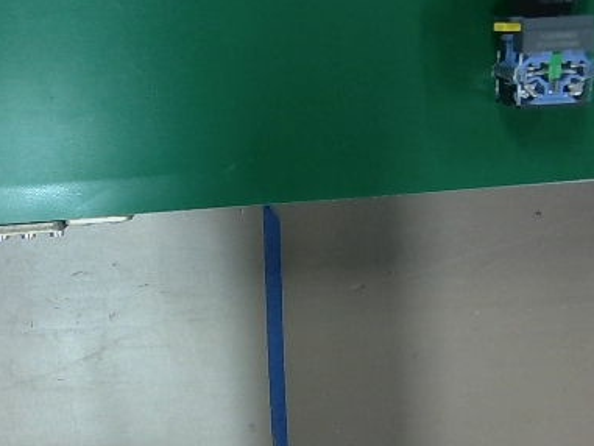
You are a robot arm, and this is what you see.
Of the point at (x=197, y=301) and the point at (x=390, y=128), the lower depth value goes to the point at (x=390, y=128).
The distance from the camera to the point at (x=133, y=189) is 35.4 cm.
The distance between the camera and the point at (x=88, y=42) comes out to 34.0 cm.
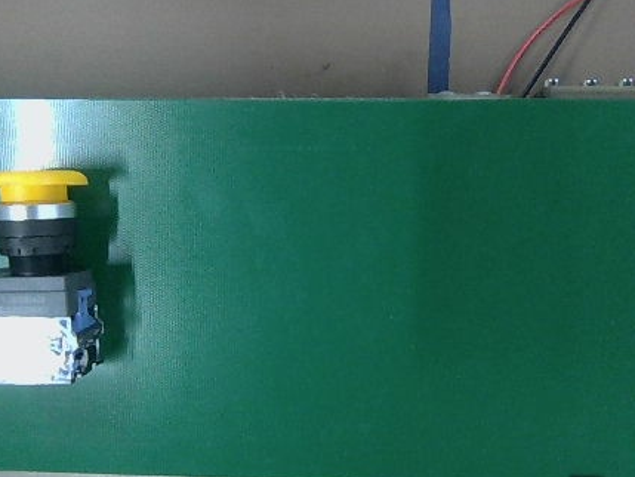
The distance from the camera to the point at (x=416, y=337) is 26.7 cm.
The distance between the camera and the point at (x=207, y=451) comes out to 26.8 cm.
